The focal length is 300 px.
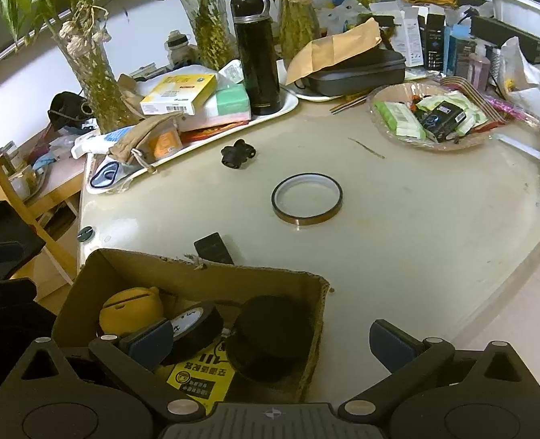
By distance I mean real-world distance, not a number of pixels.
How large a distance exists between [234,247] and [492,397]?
1.048ft

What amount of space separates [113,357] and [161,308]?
0.706ft

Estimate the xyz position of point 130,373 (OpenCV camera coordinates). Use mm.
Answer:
(-35, 38, 63)

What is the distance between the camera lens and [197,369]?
0.21 m

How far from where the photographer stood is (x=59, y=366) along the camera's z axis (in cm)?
5.8

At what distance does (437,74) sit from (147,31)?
3.138 ft

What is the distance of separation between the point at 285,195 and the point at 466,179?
267 millimetres

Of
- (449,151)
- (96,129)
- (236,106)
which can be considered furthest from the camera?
(96,129)

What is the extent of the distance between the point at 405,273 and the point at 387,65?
430 mm

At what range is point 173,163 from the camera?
50.3 cm

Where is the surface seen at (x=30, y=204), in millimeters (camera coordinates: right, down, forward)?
(-717, -65, 696)

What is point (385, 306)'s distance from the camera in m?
0.27

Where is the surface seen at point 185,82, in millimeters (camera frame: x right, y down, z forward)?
(-154, -254, 502)

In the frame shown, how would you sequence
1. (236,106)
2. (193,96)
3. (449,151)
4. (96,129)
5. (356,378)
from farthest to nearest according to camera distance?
(96,129) > (236,106) > (193,96) > (449,151) > (356,378)

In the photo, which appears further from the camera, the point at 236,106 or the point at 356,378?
the point at 236,106

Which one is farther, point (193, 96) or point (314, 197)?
point (193, 96)

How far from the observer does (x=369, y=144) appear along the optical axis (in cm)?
45.6

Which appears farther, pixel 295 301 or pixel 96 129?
pixel 96 129

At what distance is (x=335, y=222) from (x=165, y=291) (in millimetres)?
209

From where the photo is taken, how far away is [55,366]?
5.8 cm

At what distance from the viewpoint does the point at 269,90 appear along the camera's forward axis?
52.9 centimetres

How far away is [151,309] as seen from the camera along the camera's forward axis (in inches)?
10.22

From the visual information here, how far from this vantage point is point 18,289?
0.497 ft
